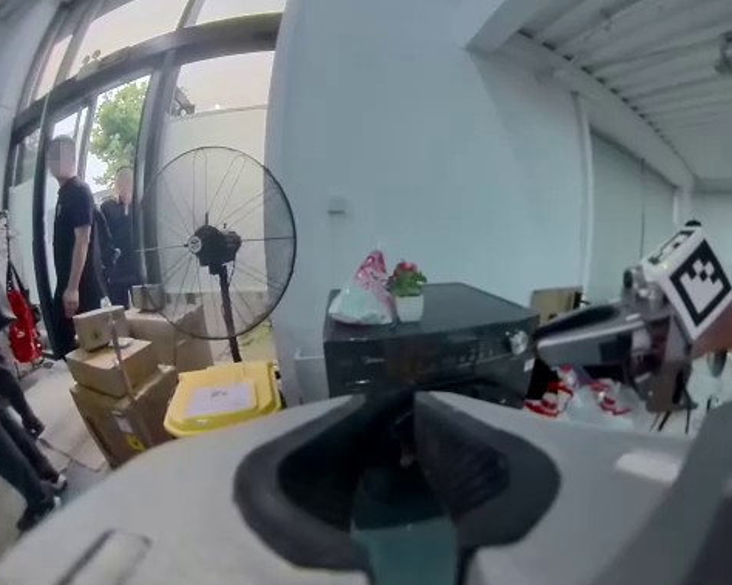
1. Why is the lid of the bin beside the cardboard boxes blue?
It's yellow, not blue.
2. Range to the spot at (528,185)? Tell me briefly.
The distance between the lens and the spot at (528,185) is 1219 millimeters.
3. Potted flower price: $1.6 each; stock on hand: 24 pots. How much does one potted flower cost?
One potted flower costs $1.6.
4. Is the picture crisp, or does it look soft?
Somewhat soft, with wide-angle distortion.
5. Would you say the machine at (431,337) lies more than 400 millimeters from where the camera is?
yes
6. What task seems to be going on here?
Unclear; perhaps a gripper working near a black appliance.
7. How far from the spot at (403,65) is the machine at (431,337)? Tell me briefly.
Measured point to point, the machine at (431,337) and the spot at (403,65) are 1445 millimeters apart.
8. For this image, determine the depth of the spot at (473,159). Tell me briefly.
The z-distance from the camera to the spot at (473,159) is 1136 millimeters.
